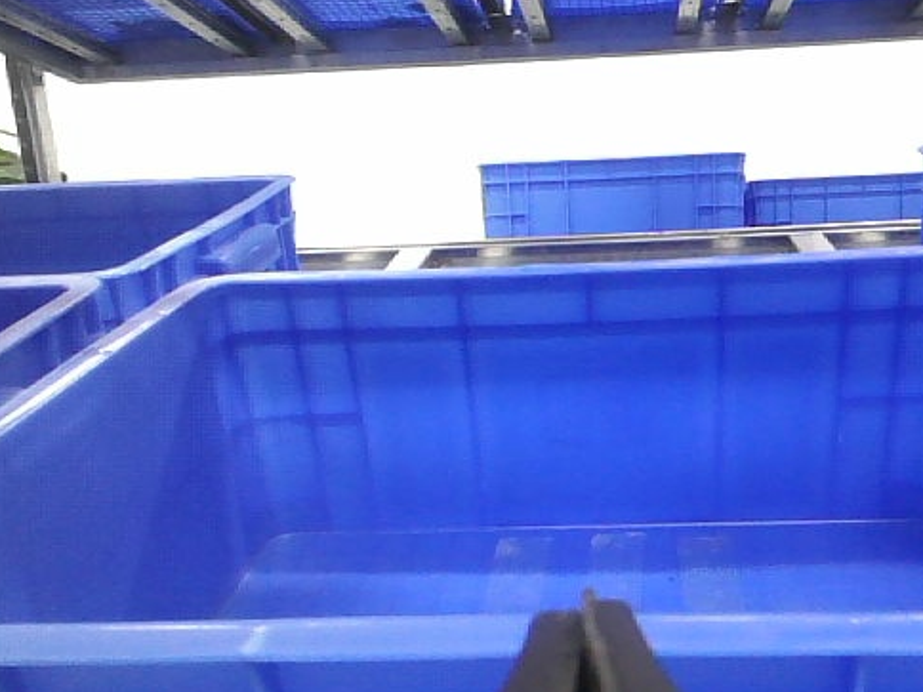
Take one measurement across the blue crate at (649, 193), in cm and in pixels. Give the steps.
Real size ≈ 40.1 cm
Opposite edges: (484, 201), (743, 190)
Size in the image = √((743 - 484)² + (201 - 190)²) = 259 px
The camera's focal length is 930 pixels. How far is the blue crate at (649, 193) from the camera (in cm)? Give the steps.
Distance from the camera = focal length × real size / size in the image = 930 × 40.1 / 259 = 144.0 cm
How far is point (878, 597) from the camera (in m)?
0.474
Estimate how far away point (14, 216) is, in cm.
81.7
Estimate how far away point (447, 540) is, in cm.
53.9
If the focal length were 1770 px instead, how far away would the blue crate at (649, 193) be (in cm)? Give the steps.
Distance from the camera = focal length × real size / size in the image = 1770 × 40.1 / 259 = 274.0 cm
